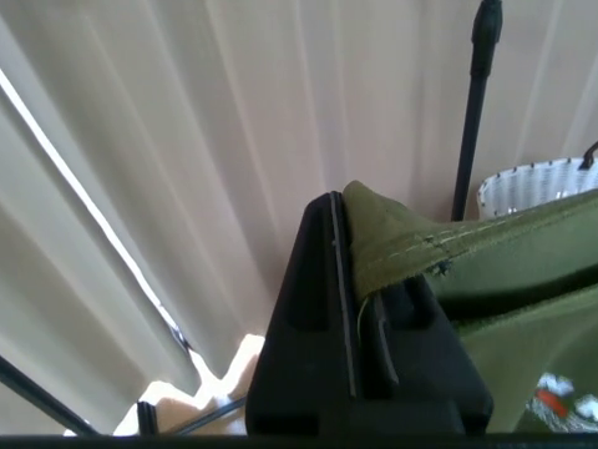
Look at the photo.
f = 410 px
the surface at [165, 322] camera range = 88.4 centimetres
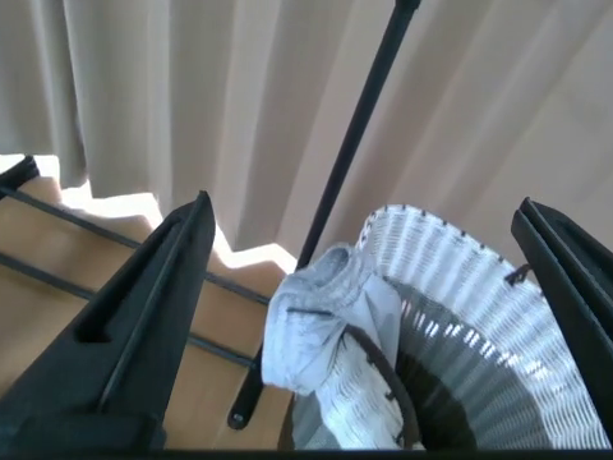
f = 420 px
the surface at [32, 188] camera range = 106.0 centimetres
